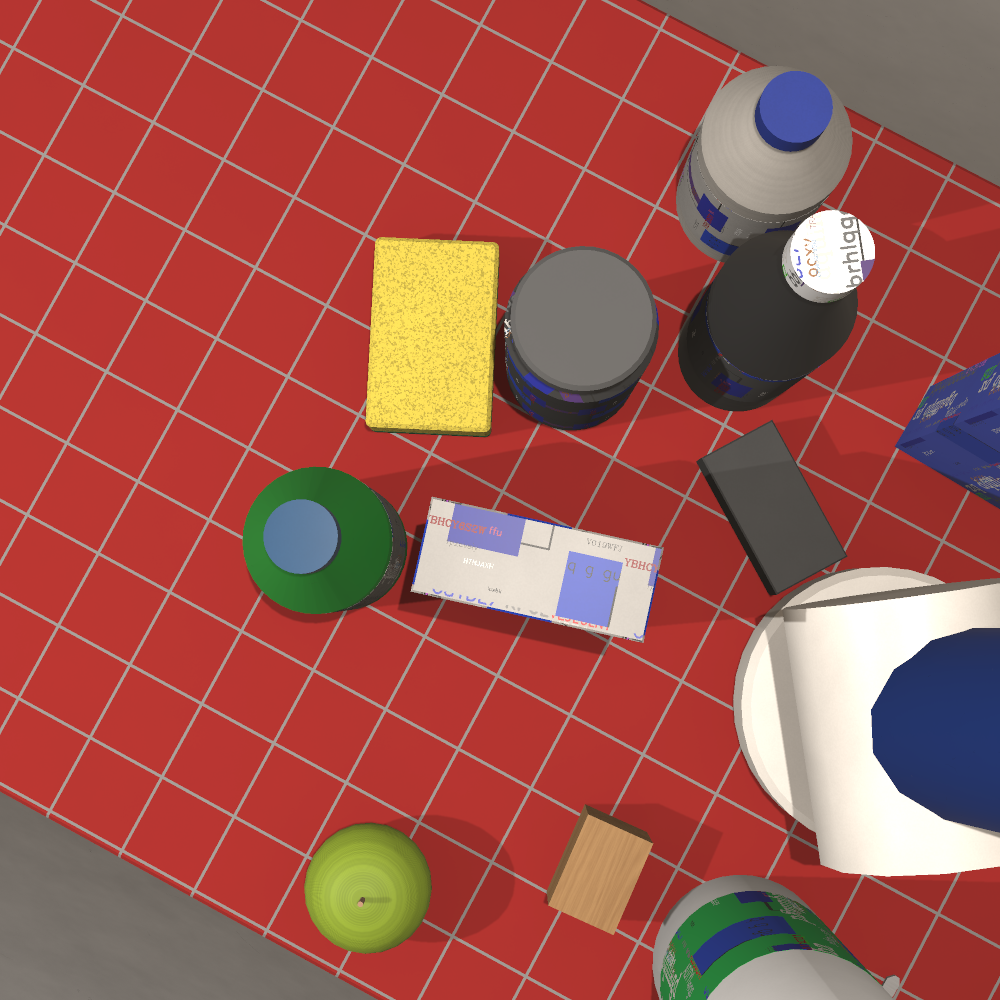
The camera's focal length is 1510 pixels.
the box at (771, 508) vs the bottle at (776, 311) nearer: the bottle
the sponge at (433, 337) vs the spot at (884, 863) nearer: the spot at (884, 863)
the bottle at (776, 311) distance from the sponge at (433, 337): 21 centimeters
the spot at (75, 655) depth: 76 centimeters
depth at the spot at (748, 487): 74 centimeters
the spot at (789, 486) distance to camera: 74 centimeters
